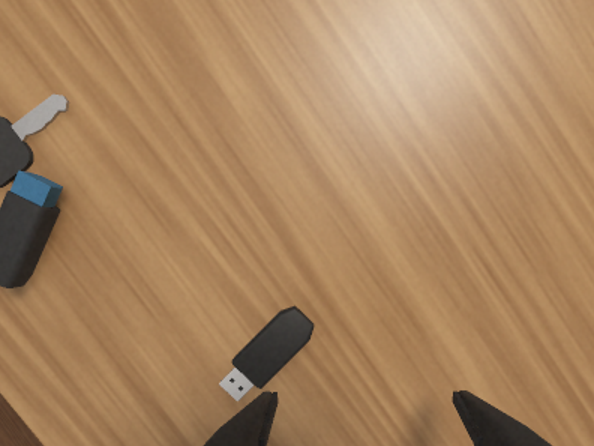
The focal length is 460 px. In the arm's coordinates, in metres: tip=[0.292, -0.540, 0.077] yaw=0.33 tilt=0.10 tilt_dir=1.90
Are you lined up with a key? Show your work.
Key: at (6, 143)
Spot straight below the gripper: (360, 365)
Gap right in the picture: about -0.153 m
Gap up in the picture: about 0.101 m
Picture right, in the arm's axes = (cos(yaw), sin(yaw)) = (cos(0.33), sin(0.33)) = (0.946, 0.324)
Picture up, in the arm's axes = (-sin(yaw), cos(yaw)) = (-0.324, 0.946)
Move = gap right * picture right + gap up * picture up = -0.153 * (0.946, 0.324) + 0.101 * (-0.324, 0.946) = (-0.177, 0.046) m
Target = tip + move = (0.292, -0.540) + (-0.177, 0.046) = (0.115, -0.494) m
Length of the move = sqrt((-0.177)^2 + 0.046^2) = 0.183 m
Lined up (within 0.02 m)? 0.183 >= 0.02, so no
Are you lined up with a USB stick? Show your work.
USB stick: at (267, 352)
Spot straight below the gripper: (360, 365)
Gap right in the picture: about -0.041 m
Gap up in the picture: about 0.010 m
Picture right, in the arm's axes = (cos(yaw), sin(yaw)) = (cos(0.33), sin(0.33)) = (0.946, 0.324)
Picture up, in the arm's axes = (-sin(yaw), cos(yaw)) = (-0.324, 0.946)
Move = gap right * picture right + gap up * picture up = -0.041 * (0.946, 0.324) + 0.010 * (-0.324, 0.946) = (-0.042, -0.004) m
Target = tip + move = (0.292, -0.540) + (-0.042, -0.004) = (0.250, -0.544) m
Length of the move = sqrt((-0.042)^2 + (-0.004)^2) = 0.042 m
Lined up (within 0.02 m)? 0.042 >= 0.02, so no
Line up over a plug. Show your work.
Plug: at (20, 230)
Spot straight below the gripper: (360, 365)
Gap right in the picture: about -0.143 m
Gap up in the picture: about 0.064 m
Picture right, in the arm's axes = (cos(yaw), sin(yaw)) = (cos(0.33), sin(0.33)) = (0.946, 0.324)
Picture up, in the arm's axes = (-sin(yaw), cos(yaw)) = (-0.324, 0.946)
Move = gap right * picture right + gap up * picture up = -0.143 * (0.946, 0.324) + 0.064 * (-0.324, 0.946) = (-0.156, 0.014) m
Target = tip + move = (0.292, -0.540) + (-0.156, 0.014) = (0.136, -0.526) m
Length of the move = sqrt((-0.156)^2 + 0.014^2) = 0.157 m
Lined up before the move (within 0.02 m)? 0.157 >= 0.02, so no
